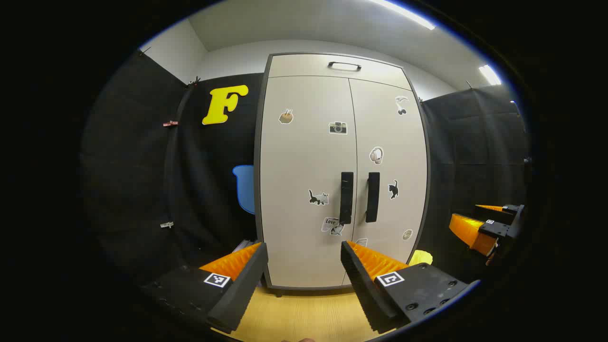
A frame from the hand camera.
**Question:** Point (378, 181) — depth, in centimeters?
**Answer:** Estimated at 35.0 centimeters.

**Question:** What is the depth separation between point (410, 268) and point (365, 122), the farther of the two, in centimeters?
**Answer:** It's 32.2 centimeters deeper.

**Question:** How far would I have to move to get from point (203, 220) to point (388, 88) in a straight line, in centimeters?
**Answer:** Approximately 119.9 centimeters.

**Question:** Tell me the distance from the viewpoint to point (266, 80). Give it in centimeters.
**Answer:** About 39.6 centimeters from the camera.

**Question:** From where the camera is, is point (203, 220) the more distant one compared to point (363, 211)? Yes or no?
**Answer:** Yes

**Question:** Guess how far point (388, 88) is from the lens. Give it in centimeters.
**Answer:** The camera is 38.1 centimeters from point (388, 88).

